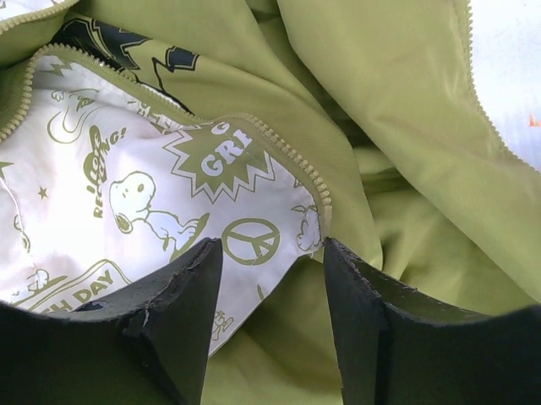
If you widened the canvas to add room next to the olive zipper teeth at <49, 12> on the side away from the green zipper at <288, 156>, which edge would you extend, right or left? left
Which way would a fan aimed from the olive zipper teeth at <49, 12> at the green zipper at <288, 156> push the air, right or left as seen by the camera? right
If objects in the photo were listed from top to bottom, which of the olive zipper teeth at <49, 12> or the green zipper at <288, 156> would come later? the green zipper
